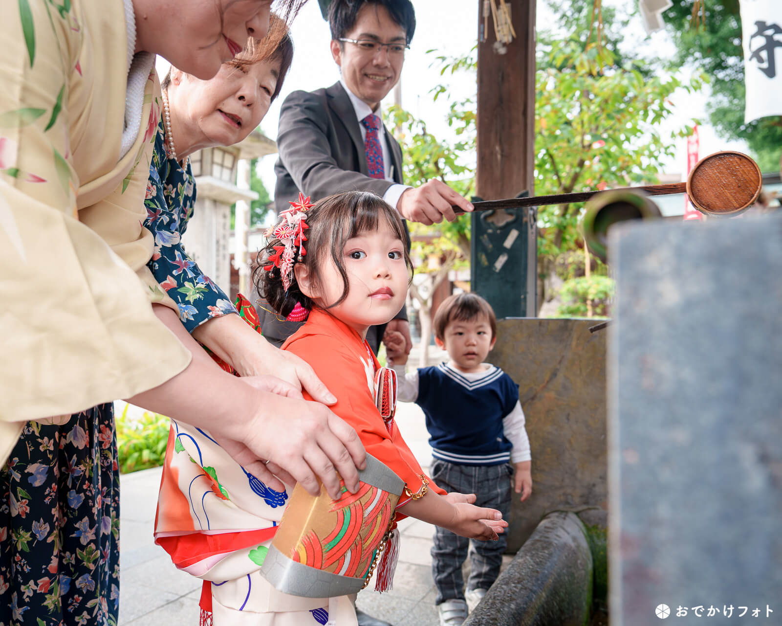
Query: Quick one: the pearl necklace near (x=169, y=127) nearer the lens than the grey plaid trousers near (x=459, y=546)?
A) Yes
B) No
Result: A
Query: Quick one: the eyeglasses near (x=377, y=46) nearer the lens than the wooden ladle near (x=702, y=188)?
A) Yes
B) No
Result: B
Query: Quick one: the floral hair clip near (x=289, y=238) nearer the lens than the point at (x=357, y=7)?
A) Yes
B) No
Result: A
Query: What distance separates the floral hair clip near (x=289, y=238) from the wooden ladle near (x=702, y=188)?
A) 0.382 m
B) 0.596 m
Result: B
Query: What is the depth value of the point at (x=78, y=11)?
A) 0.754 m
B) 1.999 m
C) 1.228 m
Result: A
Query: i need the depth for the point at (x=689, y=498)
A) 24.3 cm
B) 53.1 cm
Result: B
